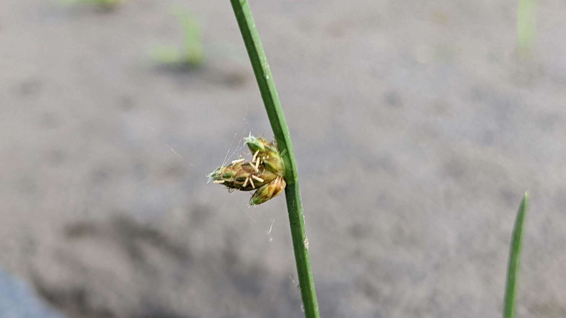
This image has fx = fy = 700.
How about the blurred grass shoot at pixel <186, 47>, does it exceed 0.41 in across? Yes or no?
yes
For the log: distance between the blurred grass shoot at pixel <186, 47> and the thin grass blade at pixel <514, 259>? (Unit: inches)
9.5
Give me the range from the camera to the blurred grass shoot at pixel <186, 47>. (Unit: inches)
13.0
